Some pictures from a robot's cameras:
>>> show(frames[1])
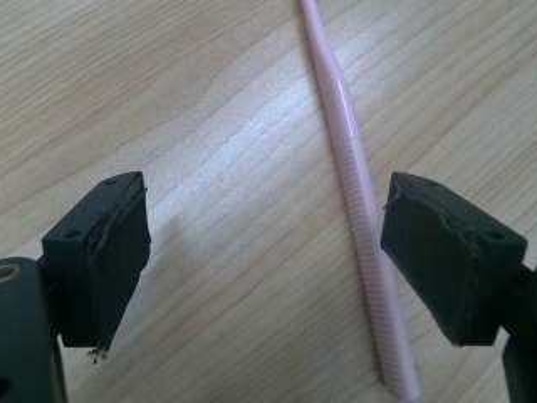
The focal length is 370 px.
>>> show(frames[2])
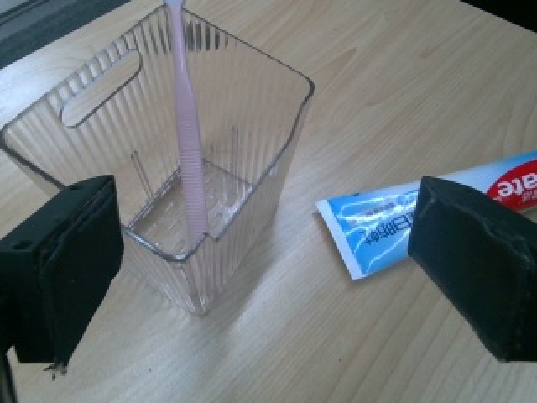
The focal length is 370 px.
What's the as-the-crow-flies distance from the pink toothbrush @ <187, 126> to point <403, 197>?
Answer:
I get 14.7 centimetres.
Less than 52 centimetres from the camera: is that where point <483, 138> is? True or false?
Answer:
true
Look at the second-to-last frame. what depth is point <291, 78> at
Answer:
14.7 centimetres.
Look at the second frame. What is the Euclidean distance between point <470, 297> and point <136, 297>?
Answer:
Best guess: 19.0 centimetres.
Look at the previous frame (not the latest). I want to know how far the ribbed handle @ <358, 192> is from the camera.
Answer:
13.9 centimetres from the camera.
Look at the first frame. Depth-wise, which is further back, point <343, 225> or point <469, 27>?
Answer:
Point <469, 27> is further away.
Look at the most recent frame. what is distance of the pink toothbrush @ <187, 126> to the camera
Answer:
I'd estimate 19.3 centimetres.
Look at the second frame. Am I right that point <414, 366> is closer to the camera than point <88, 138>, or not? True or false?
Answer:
false
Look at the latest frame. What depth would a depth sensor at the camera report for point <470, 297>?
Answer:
I'd estimate 7.9 centimetres.
